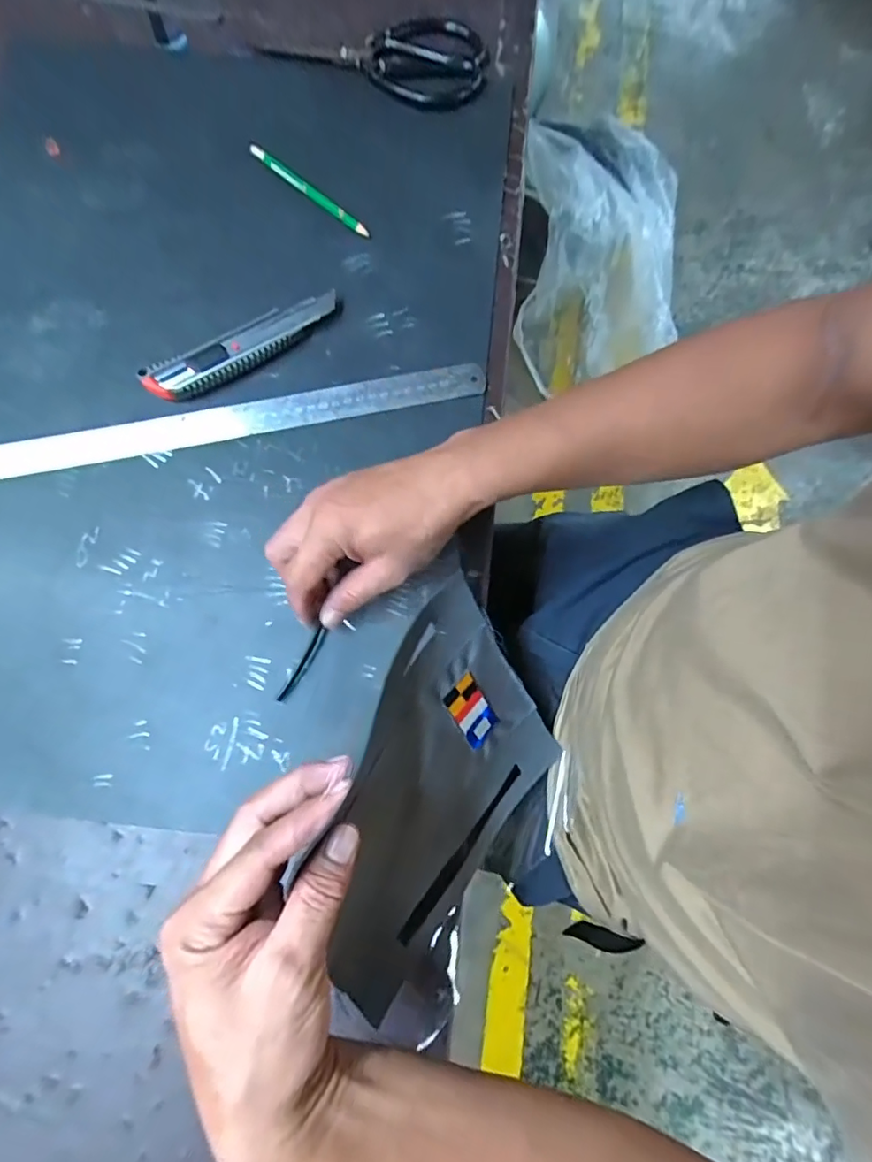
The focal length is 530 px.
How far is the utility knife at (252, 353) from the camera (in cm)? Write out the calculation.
Edge pixels: (149, 392), (341, 306)
True size parallel to the image plane ≈ 16.9 cm
Apparent size = √((341 − 149)² + (392 − 306)²) = 210 px
Depth = focal length × true size / apparent size = 530 × 16.9 / 210 = 42.7 cm
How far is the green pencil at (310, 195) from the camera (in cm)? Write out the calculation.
Edge pixels: (249, 146), (369, 236)
True size parallel to the image plane ≈ 13.2 cm
Apparent size = √((369 − 249)² + (236 − 146)²) = 150 px
Depth = focal length × true size / apparent size = 530 × 13.2 / 150 = 46.6 cm
